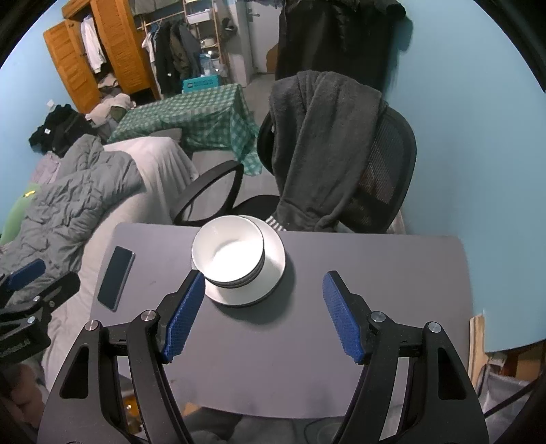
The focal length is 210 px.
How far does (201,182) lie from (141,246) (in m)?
0.26

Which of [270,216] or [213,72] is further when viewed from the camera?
[213,72]

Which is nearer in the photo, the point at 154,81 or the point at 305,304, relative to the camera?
the point at 305,304

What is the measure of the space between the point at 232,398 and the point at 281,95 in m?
0.63

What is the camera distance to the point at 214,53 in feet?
4.64

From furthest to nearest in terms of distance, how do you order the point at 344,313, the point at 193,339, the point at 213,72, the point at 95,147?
the point at 213,72
the point at 95,147
the point at 193,339
the point at 344,313

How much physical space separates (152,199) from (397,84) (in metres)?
1.20

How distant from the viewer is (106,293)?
0.36 metres

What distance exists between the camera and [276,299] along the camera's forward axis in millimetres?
357

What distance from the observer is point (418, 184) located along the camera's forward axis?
1.903 ft

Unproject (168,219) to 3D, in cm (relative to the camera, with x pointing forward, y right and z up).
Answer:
(105.2, -52.7, 1.3)

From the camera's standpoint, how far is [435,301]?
313mm

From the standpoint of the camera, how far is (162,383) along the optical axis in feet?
0.15

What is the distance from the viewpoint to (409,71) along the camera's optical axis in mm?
472

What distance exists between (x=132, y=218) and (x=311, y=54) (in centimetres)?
102.4

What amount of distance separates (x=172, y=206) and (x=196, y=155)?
1.08 meters

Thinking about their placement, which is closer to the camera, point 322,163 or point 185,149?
point 322,163

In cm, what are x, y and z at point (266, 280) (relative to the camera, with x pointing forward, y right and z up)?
(32.7, 0.1, -9.4)

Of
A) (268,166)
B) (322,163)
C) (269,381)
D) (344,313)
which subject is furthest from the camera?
(268,166)

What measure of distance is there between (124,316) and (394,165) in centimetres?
65.7

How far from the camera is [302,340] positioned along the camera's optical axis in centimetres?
31.8

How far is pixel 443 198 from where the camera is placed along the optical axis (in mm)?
445

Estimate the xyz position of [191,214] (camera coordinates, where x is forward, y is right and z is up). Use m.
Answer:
(1.254, -0.464, 0.045)
